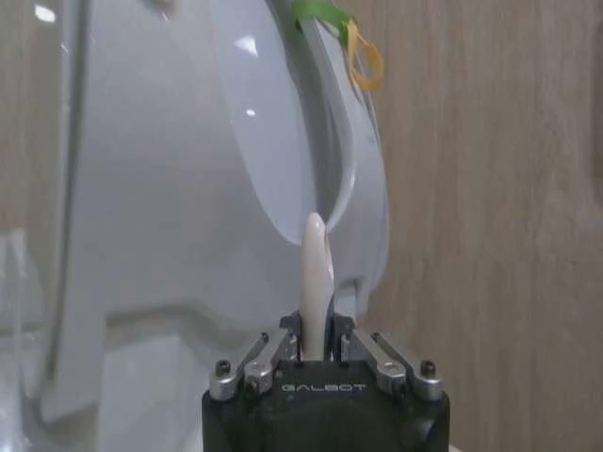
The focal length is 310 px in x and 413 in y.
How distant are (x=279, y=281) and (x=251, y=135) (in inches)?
5.47

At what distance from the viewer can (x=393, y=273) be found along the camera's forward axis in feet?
2.49

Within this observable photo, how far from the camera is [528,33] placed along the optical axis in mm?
606

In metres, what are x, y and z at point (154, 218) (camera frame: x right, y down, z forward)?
(-0.099, -0.005, 0.204)

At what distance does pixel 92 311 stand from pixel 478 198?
0.69m

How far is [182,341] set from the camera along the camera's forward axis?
234mm

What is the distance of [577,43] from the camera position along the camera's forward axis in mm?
559

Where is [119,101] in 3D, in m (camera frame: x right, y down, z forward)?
(-0.116, -0.060, 0.191)

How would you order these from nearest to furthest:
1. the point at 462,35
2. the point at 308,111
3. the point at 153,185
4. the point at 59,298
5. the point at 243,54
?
the point at 59,298 → the point at 153,185 → the point at 243,54 → the point at 308,111 → the point at 462,35

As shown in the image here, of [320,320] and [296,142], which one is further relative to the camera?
[296,142]

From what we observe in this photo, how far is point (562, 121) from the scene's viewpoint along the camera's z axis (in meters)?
0.57

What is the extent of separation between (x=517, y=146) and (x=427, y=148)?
0.18 meters

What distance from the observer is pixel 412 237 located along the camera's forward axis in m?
0.73

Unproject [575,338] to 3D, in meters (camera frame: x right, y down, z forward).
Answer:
(0.491, 0.148, 0.543)

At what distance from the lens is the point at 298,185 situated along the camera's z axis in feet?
1.31

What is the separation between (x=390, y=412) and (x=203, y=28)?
22.3 centimetres

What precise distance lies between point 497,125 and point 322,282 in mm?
623

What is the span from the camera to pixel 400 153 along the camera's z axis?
0.76 meters

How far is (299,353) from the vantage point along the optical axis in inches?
6.90

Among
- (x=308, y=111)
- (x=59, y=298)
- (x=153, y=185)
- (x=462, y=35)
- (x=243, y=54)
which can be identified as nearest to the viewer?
(x=59, y=298)

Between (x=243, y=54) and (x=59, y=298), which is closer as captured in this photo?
(x=59, y=298)

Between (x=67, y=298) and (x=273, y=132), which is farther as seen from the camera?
(x=273, y=132)

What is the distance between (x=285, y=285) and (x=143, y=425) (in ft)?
0.47
